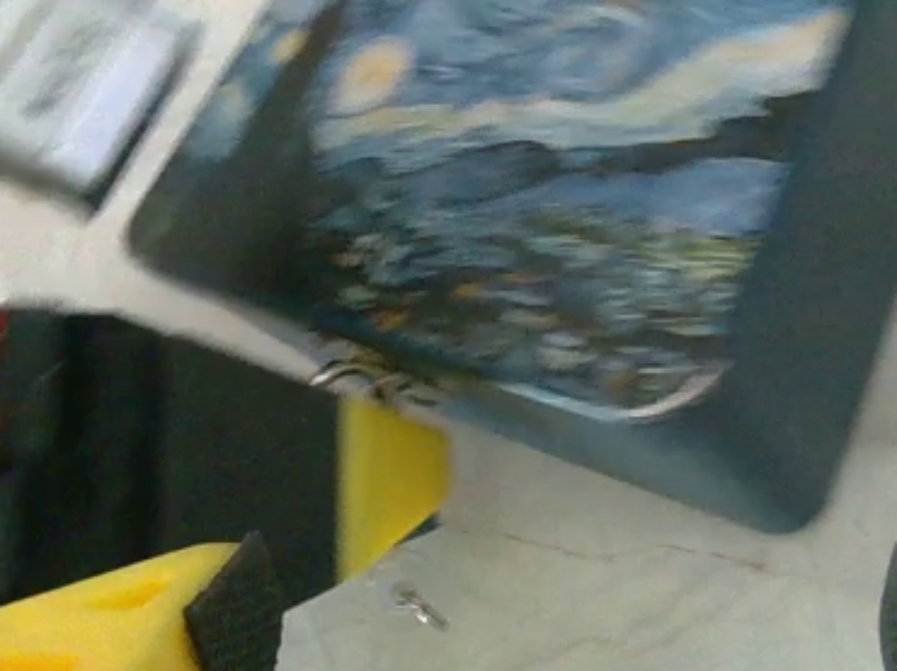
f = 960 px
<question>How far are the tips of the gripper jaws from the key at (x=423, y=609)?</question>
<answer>0.164 m</answer>
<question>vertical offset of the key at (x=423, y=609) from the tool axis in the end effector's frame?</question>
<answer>down: 0.120 m</answer>
